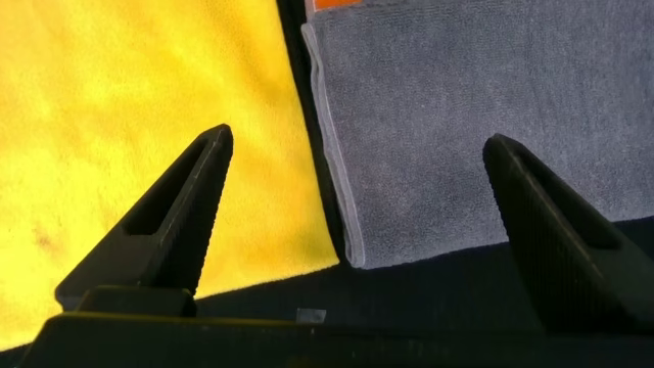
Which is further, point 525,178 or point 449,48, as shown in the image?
point 449,48

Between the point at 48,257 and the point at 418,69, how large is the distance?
0.850ft

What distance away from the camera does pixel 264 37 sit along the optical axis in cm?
21.0

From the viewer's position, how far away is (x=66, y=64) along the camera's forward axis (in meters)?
0.200

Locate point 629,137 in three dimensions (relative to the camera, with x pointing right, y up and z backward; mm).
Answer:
(214, 31, -226)

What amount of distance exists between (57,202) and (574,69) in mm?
344

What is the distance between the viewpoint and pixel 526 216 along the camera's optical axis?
98 mm

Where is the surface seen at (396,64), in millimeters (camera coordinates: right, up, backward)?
(48, 74, -206)

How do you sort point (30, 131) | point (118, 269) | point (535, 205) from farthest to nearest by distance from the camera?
point (30, 131)
point (535, 205)
point (118, 269)

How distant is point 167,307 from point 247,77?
0.173 metres

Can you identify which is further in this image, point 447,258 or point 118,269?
point 447,258

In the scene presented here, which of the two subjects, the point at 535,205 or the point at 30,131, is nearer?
the point at 535,205

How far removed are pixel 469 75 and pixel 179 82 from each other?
0.604 ft

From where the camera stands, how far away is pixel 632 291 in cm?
6.9

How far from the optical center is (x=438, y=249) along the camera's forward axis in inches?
8.55

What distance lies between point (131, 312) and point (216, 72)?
0.177 metres

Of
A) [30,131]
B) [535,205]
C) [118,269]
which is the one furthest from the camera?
[30,131]

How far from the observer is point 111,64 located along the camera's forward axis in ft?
0.663

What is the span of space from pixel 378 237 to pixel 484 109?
0.352 ft

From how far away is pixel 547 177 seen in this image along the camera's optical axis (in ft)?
0.325

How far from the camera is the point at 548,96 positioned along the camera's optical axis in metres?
0.217

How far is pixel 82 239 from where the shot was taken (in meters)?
0.204

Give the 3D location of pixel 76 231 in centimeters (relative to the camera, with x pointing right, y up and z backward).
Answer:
(-15.3, -3.1, -20.4)
